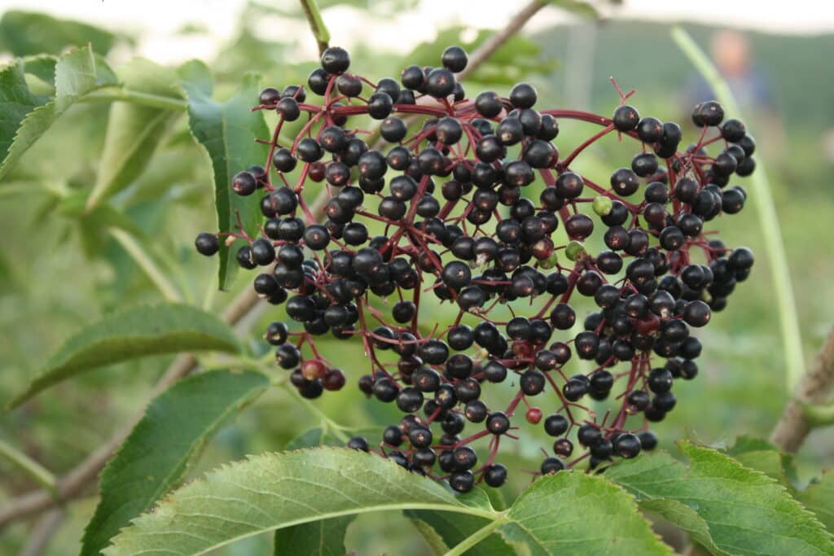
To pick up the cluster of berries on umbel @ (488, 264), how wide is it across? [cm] 11.0cm
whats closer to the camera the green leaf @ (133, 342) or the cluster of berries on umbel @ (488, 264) the cluster of berries on umbel
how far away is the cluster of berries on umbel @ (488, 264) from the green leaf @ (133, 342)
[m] 0.104m
